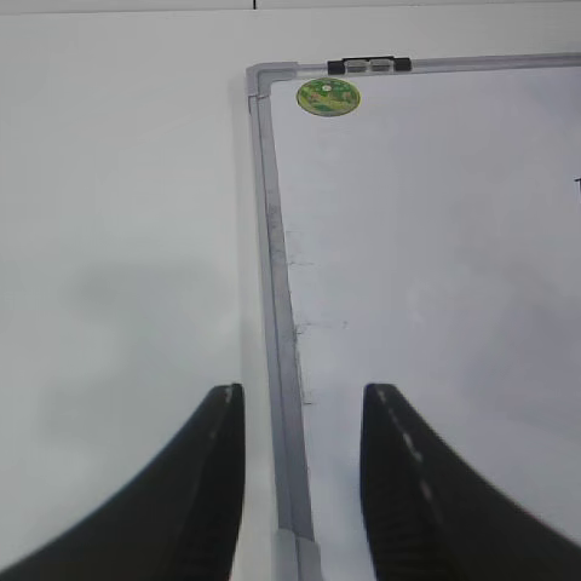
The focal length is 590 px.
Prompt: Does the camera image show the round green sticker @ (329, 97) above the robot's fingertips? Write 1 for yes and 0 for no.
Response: 1

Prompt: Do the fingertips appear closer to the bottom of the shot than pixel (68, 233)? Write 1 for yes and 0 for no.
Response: 1

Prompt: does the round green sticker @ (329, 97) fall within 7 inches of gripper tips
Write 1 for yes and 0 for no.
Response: 0

